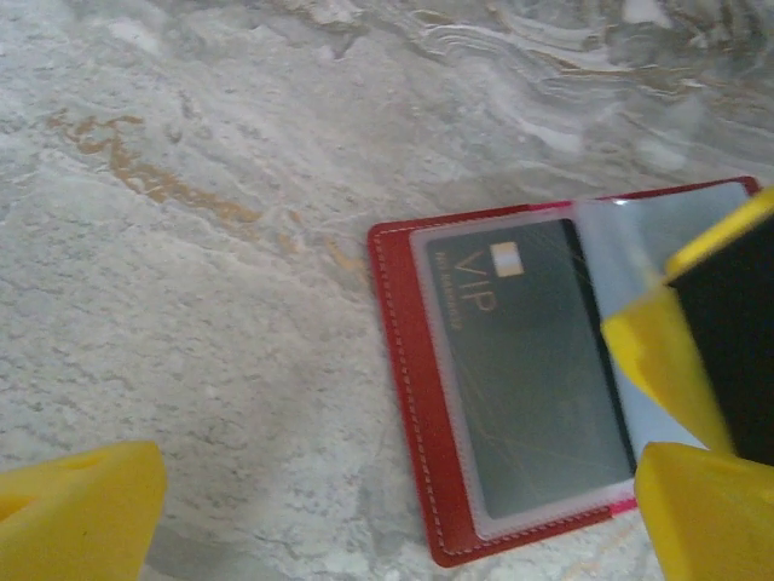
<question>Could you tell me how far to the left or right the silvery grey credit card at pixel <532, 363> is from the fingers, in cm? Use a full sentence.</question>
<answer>Seen from the wrist camera, the silvery grey credit card at pixel <532, 363> is offset from the fingertips by 4.4 cm right.</answer>
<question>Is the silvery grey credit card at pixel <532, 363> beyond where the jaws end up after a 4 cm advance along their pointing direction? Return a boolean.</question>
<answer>True</answer>
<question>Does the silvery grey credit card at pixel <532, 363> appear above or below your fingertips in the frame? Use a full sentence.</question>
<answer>In the frame, the silvery grey credit card at pixel <532, 363> is above the fingertips.</answer>
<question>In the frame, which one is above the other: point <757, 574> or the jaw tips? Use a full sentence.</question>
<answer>In the frame, the jaw tips are above point <757, 574>.</answer>
